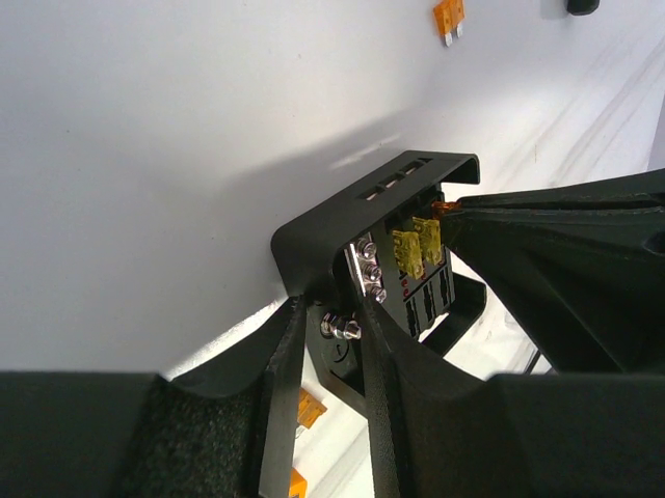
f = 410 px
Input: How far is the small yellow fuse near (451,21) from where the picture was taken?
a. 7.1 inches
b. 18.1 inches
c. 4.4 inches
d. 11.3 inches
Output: a
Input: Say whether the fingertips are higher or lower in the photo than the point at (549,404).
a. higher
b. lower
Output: a
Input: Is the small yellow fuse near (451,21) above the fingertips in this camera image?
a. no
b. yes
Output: b
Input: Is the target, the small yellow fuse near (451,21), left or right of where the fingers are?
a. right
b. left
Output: a
